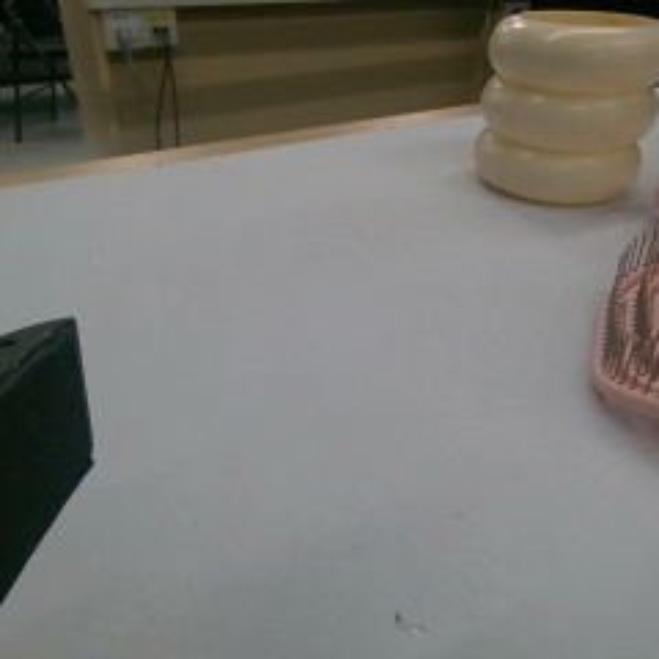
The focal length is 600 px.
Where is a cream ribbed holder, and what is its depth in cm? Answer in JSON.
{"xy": [583, 61], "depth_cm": 31.3}
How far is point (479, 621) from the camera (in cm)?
14.1
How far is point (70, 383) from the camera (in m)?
0.090
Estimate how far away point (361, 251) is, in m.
0.312
